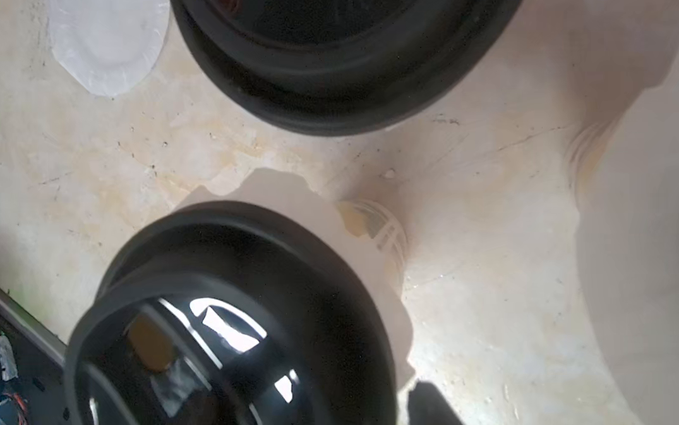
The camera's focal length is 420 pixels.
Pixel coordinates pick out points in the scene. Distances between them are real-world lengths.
The Euclidean distance from the spot at pixel (212, 267) to the spot at pixel (355, 281) measures 33 mm.
The z-distance from the camera to the spot at pixel (355, 281) is 100 mm.
The range from the camera to the spot at pixel (311, 97) is 96 mm.
The 3D distance between the spot at pixel (305, 95) and the spot at pixel (546, 294) comes to 214 mm.
The estimated distance from the spot at pixel (311, 97) to the spot at pixel (271, 358) is 55 mm.
